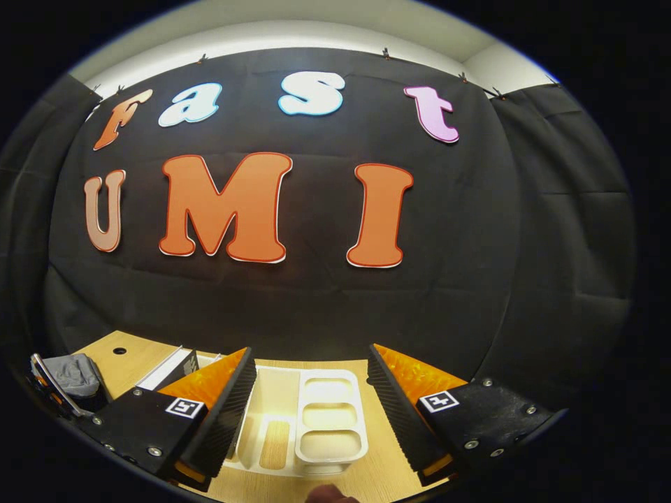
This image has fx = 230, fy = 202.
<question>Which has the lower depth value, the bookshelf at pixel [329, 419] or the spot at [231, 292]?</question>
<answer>I'd say the bookshelf at pixel [329, 419].</answer>
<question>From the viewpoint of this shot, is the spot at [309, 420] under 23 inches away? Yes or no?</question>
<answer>Yes.</answer>
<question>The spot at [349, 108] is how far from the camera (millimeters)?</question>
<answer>Depth: 514 millimeters.</answer>
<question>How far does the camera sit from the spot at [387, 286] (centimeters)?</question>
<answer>Its depth is about 60.1 centimeters.</answer>
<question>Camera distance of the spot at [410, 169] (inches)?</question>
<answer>Maybe 22.3 inches.</answer>
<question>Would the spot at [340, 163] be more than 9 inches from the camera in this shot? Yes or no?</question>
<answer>Yes.</answer>
